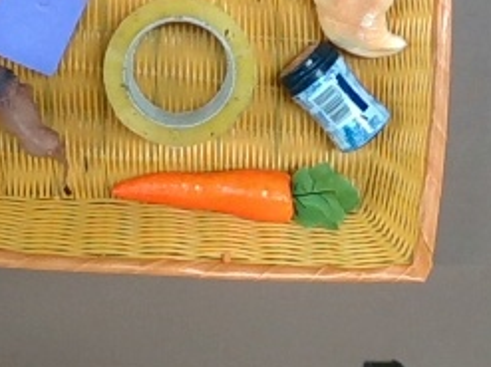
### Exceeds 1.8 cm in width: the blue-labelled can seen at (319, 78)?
yes

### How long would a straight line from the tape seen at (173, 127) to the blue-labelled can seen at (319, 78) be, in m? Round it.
0.11 m

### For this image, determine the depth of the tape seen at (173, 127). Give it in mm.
581 mm

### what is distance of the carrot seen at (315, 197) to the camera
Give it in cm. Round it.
60 cm

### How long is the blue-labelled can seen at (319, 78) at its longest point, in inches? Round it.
3 in

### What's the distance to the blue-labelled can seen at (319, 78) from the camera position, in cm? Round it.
57 cm

